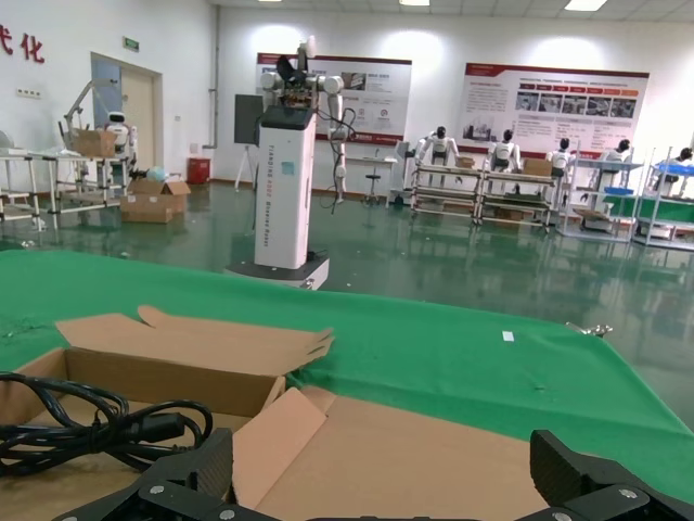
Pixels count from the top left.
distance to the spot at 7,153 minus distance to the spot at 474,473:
3.5 meters.
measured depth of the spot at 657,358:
2.5 meters.
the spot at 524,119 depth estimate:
6.1 meters.
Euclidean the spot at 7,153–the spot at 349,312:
4.6 meters.
